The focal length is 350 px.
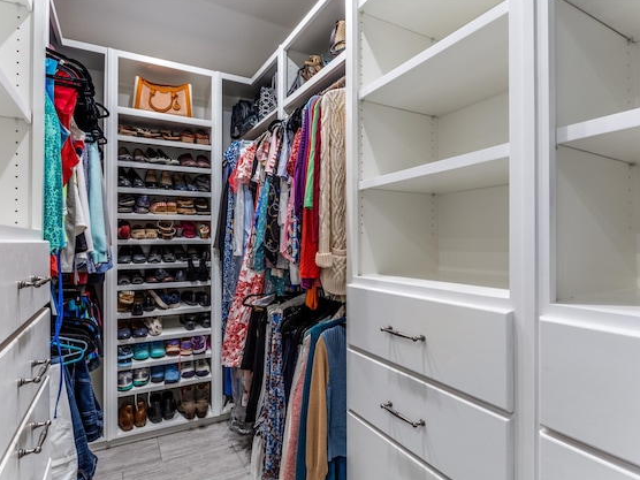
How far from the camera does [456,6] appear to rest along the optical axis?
1.17 meters

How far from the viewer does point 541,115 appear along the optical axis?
0.74m

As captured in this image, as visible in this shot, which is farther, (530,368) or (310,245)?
(310,245)

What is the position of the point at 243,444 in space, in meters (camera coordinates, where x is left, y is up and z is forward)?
(0.47, -1.25, 2.11)

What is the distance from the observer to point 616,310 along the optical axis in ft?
2.12

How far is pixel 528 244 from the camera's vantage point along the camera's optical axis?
0.75m

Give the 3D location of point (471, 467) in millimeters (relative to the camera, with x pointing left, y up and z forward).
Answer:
(-356, -539, 833)

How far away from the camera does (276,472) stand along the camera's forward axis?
159 cm

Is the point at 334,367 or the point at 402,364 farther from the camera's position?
the point at 334,367

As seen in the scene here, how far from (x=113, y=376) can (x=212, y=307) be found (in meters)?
0.70

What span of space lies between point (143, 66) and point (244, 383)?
6.99 ft

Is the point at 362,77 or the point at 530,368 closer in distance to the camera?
the point at 530,368

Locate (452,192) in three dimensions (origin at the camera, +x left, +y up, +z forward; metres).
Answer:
(-0.52, 0.18, 1.38)

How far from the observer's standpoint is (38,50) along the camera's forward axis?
1.06 metres

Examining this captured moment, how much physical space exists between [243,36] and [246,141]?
69 cm

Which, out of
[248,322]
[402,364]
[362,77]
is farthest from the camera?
[248,322]

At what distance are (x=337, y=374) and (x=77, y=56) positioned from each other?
2.40 metres

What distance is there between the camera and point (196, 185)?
8.00 ft

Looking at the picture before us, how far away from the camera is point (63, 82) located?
1.38 metres

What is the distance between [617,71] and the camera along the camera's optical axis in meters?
0.88

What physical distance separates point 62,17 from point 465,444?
9.53 ft

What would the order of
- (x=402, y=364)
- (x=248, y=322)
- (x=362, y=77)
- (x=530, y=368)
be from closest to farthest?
(x=530, y=368) → (x=402, y=364) → (x=362, y=77) → (x=248, y=322)

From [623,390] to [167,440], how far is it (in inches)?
93.9
